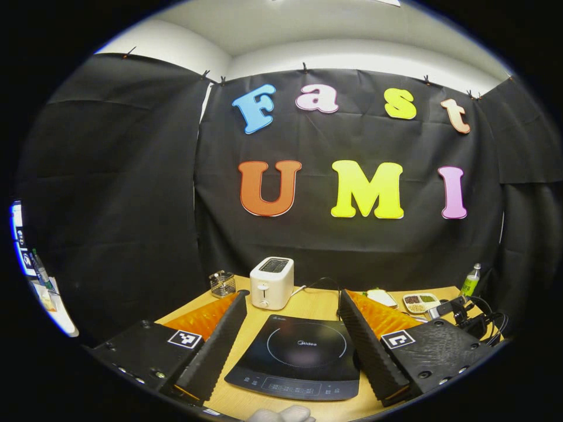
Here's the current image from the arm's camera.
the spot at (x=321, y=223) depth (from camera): 79.9 cm
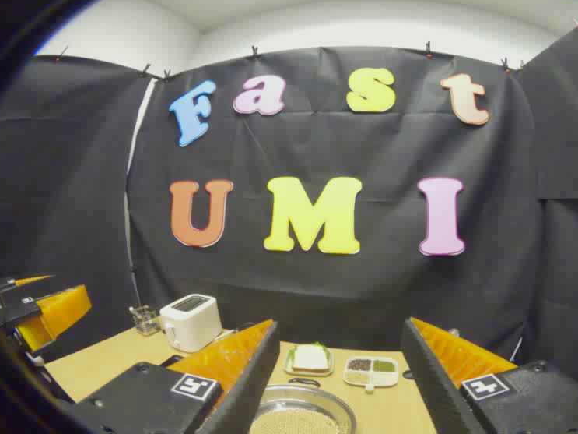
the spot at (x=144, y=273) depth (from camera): 108.2 cm
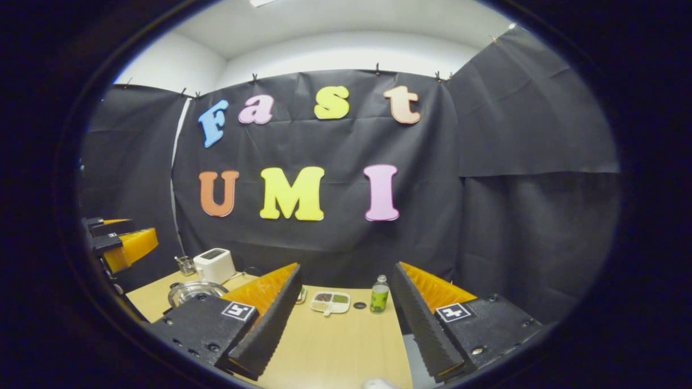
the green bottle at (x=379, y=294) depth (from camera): 55.0 cm
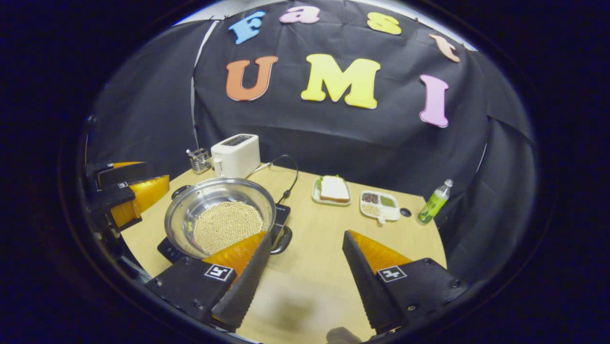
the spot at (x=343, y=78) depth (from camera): 60.1 cm
